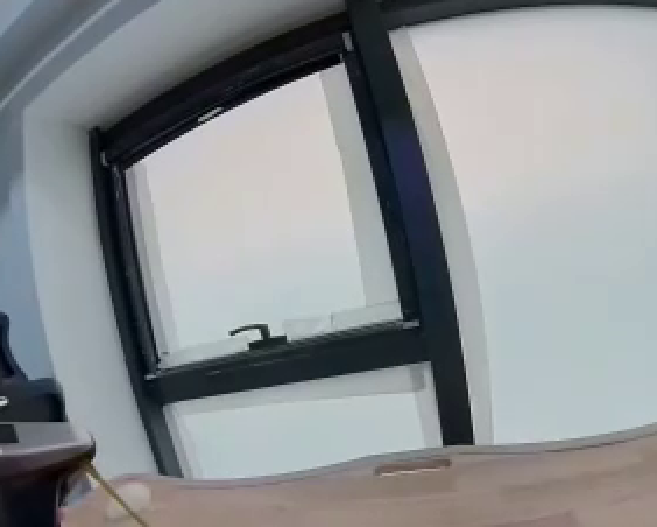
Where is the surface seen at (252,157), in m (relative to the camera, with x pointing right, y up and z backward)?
(-0.205, 0.294, -0.985)

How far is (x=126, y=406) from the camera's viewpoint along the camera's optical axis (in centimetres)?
88.3

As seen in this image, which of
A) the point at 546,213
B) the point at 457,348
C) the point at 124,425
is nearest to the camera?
the point at 457,348

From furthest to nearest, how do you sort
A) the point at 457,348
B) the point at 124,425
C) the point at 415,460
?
1. the point at 124,425
2. the point at 457,348
3. the point at 415,460

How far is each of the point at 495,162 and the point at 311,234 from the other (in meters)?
0.483

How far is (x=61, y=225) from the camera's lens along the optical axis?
0.877 m

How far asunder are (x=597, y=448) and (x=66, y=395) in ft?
3.555

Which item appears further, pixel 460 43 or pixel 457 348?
pixel 460 43

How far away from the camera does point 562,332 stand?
73.3cm

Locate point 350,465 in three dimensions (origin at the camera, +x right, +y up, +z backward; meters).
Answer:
(0.034, -0.312, -0.488)

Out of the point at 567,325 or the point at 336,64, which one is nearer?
the point at 567,325

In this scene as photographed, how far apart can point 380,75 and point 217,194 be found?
1.723ft

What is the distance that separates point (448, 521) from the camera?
29.3 centimetres

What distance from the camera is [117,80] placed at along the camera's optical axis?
0.911 m

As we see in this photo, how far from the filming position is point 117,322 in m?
0.958

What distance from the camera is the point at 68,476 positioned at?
185mm

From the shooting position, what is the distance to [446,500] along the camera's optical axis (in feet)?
1.094

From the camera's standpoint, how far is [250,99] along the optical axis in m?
0.949

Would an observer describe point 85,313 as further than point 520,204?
Yes

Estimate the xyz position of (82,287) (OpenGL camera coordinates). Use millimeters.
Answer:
(-680, -35, -885)

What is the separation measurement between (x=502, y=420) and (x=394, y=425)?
0.273m

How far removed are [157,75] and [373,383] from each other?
103.8cm

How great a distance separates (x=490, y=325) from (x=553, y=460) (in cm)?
45.3
